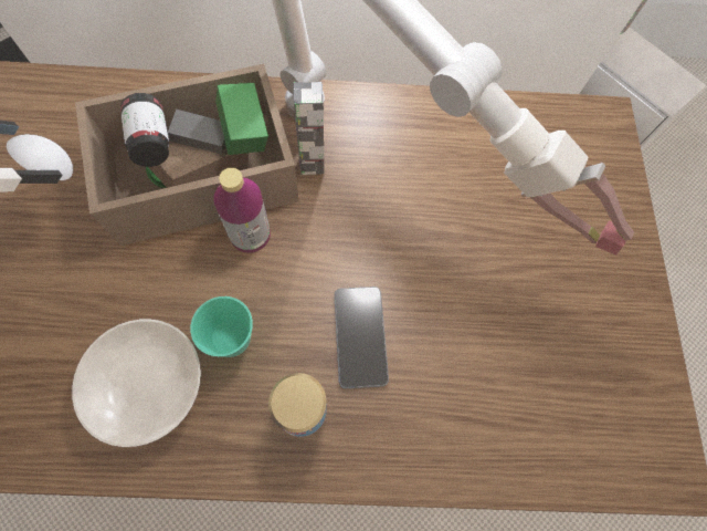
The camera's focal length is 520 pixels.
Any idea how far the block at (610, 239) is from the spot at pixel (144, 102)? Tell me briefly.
Roughly 68.3 centimeters.
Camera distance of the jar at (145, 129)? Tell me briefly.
It's roughly 75.2 centimeters from the lens.
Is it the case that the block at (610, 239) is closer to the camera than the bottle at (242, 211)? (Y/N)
Y
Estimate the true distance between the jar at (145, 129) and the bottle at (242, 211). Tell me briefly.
It's about 19.2 centimeters.
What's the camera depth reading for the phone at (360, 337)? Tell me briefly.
It's about 80.8 centimeters away.
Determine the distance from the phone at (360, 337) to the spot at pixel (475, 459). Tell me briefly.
My estimate is 24.0 centimeters.
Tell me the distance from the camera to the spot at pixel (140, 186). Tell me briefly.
88.8 centimeters.
